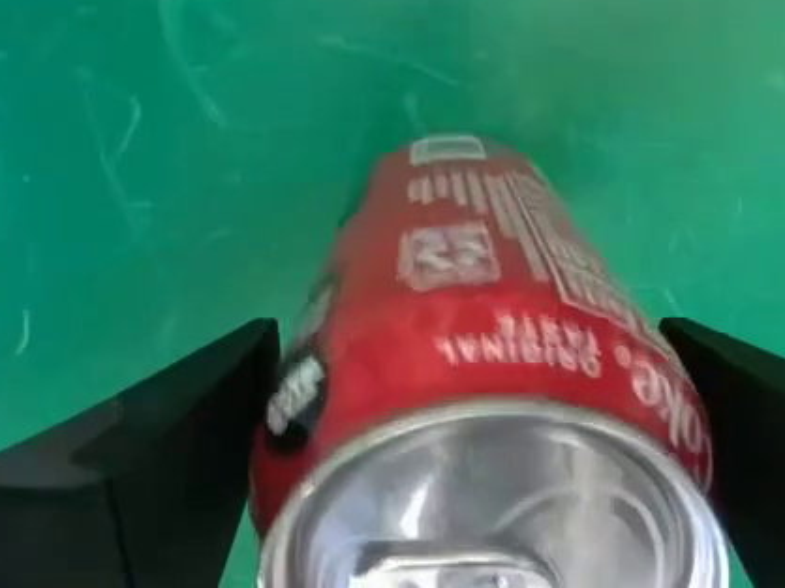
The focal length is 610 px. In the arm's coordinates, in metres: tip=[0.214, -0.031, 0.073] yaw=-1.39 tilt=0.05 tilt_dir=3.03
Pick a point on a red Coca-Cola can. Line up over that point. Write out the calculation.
Red Coca-Cola can: at (483, 380)
Going straight down, the gripper lands at: (485, 354)
Error right in the image ≈ -0.003 m
Error up in the image ≈ 0.020 m, after correcting for the viewing angle (in raw pixels, the point is below the landing spot)
Image right, in the arm's axes = (cos(yaw), sin(yaw)) = (cos(-1.39), sin(-1.39)) = (0.180, -0.984)
Image up, in the arm's axes = (-sin(yaw), cos(yaw)) = (0.984, 0.180)
Move = error right × image right + error up × image up = -0.003 × (0.180, -0.984) + 0.020 × (0.984, 0.180) = (0.019, 0.007) m
Goal = tip + move = (0.214, -0.031) + (0.019, 0.007) = (0.233, -0.024) m
Length of the move = √(0.019² + 0.007²) = 0.02025 m
Lined up to begin with (within 0.02 m)? 0.02025 ≥ 0.02, so no
